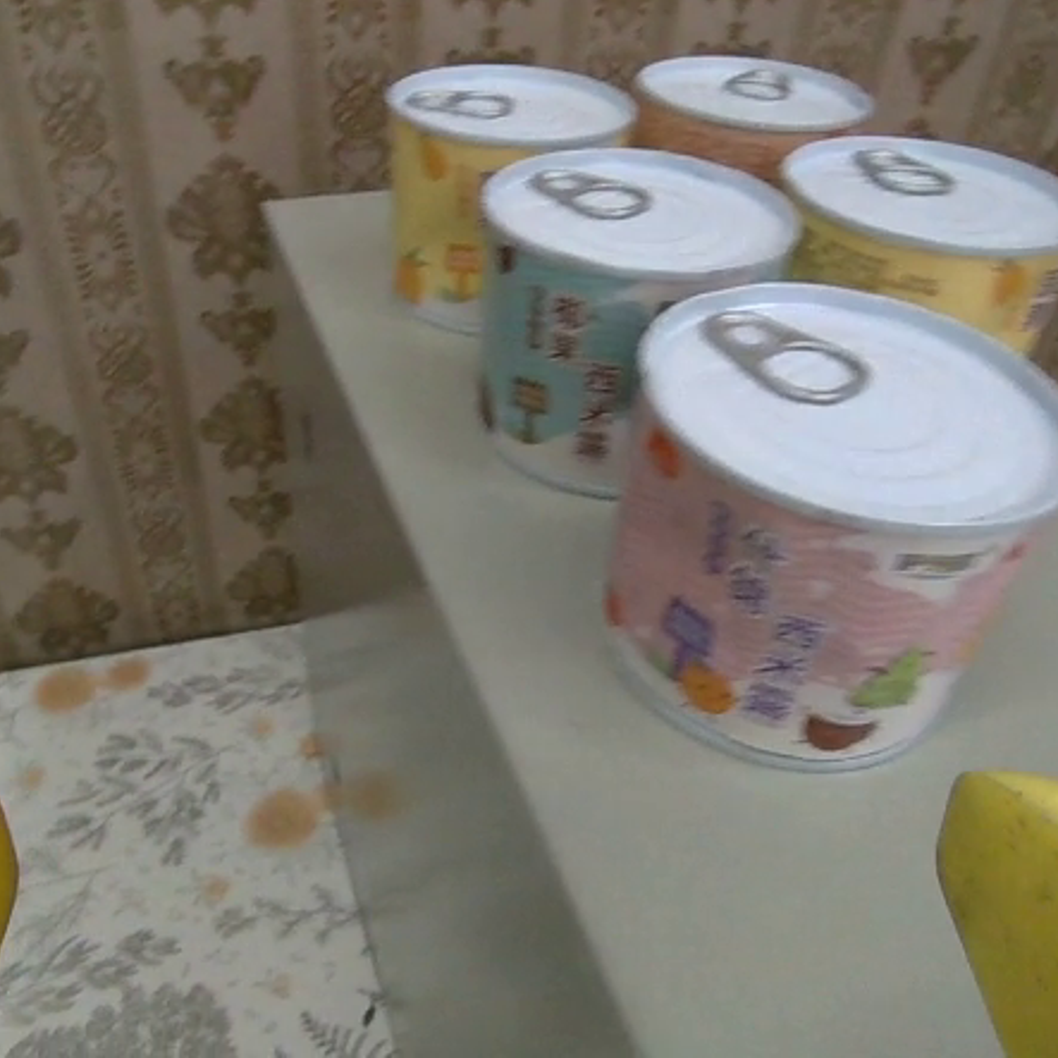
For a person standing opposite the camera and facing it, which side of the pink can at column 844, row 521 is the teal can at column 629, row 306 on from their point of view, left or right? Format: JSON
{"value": "right"}
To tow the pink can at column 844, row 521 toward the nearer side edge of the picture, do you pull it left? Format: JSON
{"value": "no"}
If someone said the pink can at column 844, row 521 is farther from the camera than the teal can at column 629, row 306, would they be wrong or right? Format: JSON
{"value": "wrong"}
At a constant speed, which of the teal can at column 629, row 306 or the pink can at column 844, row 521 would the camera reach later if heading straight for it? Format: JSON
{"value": "the teal can"}
